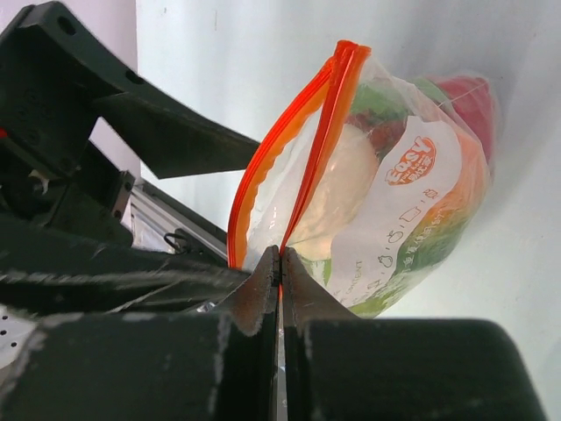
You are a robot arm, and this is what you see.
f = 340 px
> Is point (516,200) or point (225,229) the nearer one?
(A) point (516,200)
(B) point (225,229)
A
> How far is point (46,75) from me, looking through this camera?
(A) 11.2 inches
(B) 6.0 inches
B
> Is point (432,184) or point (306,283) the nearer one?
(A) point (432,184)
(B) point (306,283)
B
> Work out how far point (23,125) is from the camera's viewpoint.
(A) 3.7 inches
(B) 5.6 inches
B
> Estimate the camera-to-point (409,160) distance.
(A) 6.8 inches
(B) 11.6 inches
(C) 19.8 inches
A
